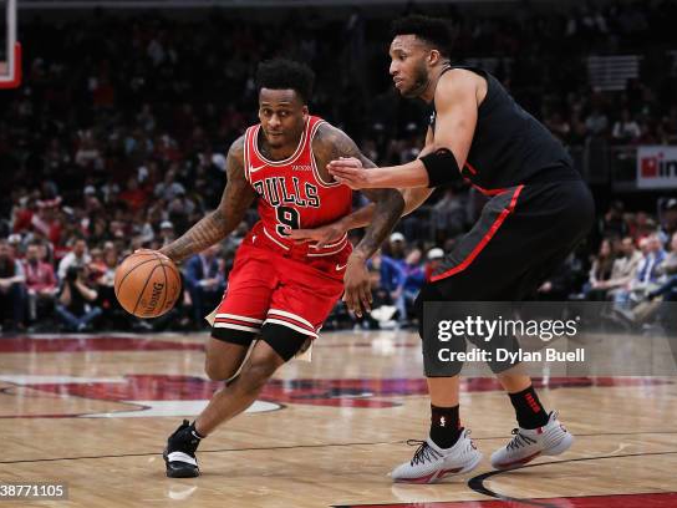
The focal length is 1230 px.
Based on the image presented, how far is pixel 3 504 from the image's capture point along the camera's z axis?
15.1 feet

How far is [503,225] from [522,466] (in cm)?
120

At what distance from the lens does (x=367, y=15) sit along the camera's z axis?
29493mm

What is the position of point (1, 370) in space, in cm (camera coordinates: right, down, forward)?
(-307, 106, 1122)

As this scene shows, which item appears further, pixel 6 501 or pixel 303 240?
pixel 303 240

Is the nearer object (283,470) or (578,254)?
(283,470)

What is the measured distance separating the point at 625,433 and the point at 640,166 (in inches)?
596

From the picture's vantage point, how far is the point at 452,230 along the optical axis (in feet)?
69.3

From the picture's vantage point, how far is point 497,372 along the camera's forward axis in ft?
18.6

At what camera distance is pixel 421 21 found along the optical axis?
5480mm

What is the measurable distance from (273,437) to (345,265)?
4.13 feet

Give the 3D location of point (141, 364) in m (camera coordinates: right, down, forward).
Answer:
(-1.94, 1.09, 12.12)

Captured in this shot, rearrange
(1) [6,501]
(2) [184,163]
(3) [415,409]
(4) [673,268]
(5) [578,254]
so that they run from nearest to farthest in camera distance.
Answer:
(1) [6,501] → (3) [415,409] → (4) [673,268] → (5) [578,254] → (2) [184,163]

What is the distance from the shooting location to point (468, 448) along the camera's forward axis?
17.8 feet

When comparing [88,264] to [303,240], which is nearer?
[303,240]

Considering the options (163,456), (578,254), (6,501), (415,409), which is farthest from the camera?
(578,254)

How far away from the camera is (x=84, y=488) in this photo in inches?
199

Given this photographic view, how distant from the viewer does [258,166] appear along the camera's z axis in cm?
583

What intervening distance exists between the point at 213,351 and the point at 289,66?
54.1 inches

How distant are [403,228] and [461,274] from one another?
16581 millimetres

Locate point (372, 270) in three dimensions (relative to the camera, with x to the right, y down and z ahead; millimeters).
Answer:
(531, 261, 19042)

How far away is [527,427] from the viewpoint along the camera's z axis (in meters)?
5.72

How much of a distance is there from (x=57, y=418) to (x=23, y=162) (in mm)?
17384
